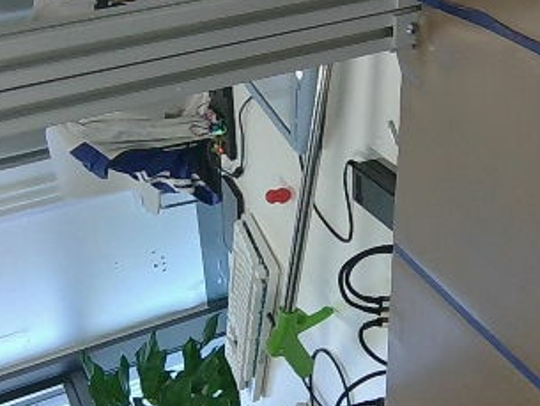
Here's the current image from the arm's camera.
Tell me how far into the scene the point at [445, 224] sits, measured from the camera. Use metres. 0.675 metres
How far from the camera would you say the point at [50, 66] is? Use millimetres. 517 millimetres
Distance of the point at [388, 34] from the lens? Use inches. 24.2 inches
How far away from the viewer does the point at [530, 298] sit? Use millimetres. 592 millimetres
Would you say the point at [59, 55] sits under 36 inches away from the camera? yes
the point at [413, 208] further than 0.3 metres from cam yes
